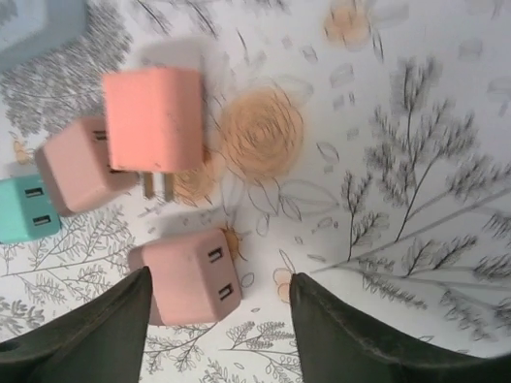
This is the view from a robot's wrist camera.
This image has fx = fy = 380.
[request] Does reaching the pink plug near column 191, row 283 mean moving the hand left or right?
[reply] left
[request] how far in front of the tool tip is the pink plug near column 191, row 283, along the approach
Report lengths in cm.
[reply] 0.9 cm
